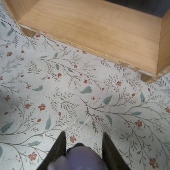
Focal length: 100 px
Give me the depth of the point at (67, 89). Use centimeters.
26.1 centimeters.
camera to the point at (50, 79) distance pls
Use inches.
10.6 inches.
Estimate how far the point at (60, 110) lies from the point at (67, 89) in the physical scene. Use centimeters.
5.4 centimeters.
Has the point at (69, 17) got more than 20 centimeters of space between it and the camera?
Yes.
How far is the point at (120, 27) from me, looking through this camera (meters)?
0.263 meters.
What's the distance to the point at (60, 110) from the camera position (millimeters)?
241 millimeters.
